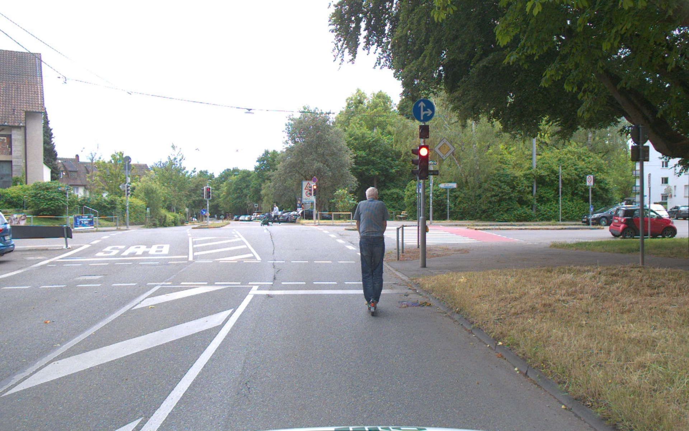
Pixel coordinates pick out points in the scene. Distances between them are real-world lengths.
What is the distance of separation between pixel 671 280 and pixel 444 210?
38863 mm

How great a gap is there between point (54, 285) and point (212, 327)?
6315 mm

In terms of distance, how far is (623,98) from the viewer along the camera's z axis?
16.0 metres

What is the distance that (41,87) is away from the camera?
4910 cm

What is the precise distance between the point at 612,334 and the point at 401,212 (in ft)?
188

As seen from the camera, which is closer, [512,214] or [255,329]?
[255,329]

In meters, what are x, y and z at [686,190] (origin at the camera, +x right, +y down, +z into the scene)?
(41.94, -2.55, 72.24)

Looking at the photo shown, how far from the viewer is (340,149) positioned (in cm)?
5536

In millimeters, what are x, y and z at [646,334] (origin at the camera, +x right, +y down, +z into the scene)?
(2888, 1137, 5658)

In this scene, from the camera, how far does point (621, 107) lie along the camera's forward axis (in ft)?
55.6

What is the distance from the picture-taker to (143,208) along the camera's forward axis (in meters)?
62.9

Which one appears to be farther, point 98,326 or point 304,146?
point 304,146

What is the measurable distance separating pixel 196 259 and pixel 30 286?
19.3ft

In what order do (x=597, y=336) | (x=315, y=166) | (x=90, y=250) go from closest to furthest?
(x=597, y=336)
(x=90, y=250)
(x=315, y=166)

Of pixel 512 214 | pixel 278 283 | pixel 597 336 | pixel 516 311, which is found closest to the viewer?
pixel 597 336

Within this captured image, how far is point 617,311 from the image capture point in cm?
668

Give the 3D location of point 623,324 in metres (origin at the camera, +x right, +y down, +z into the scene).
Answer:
(2.92, 1.15, 6.20)

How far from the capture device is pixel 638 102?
17.4m

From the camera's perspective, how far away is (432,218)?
1906 inches

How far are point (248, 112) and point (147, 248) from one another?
34.9 ft

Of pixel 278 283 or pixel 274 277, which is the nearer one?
pixel 278 283

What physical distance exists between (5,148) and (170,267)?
3665cm

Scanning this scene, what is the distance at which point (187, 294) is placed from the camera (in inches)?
424
